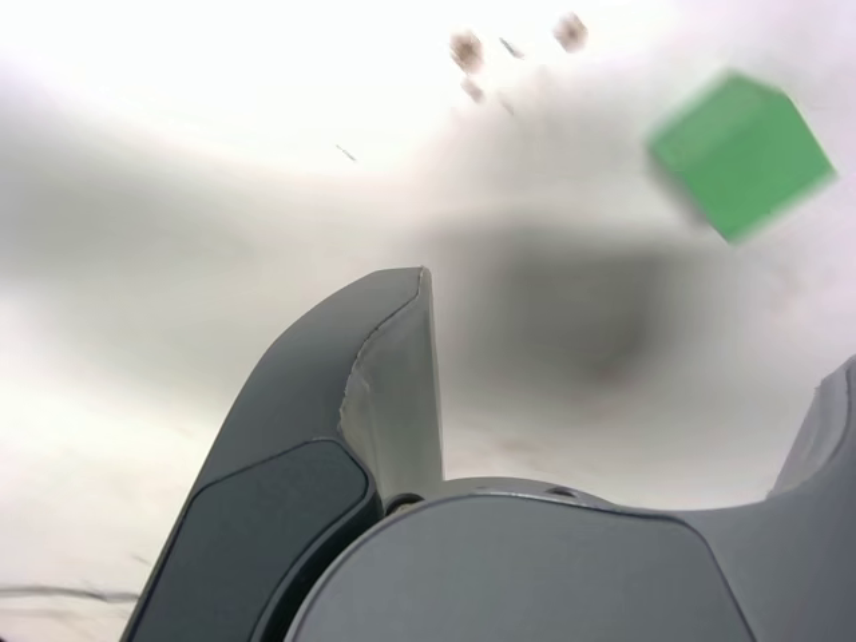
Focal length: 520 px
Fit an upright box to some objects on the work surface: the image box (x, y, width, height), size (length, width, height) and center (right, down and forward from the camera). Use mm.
1. green cube: [650, 72, 185, 169]; [40, 38, 39]; [116, -64, 200] mm

